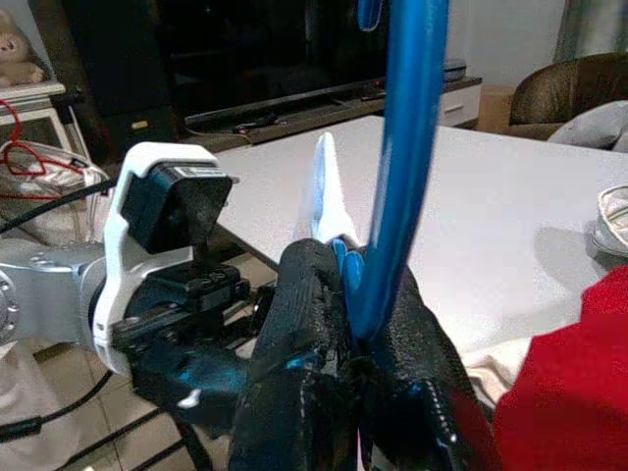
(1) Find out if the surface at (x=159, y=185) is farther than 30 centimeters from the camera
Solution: no
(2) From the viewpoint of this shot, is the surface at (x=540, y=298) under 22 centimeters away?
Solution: no
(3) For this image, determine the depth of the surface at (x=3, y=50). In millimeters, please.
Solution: Around 1188 millimeters.
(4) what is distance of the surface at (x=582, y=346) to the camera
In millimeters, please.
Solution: The surface at (x=582, y=346) sits about 227 millimeters away.
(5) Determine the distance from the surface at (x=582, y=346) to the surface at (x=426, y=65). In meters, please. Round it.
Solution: Looks like 0.24 meters.
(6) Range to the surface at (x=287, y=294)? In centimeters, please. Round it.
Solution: About 7 centimeters from the camera.
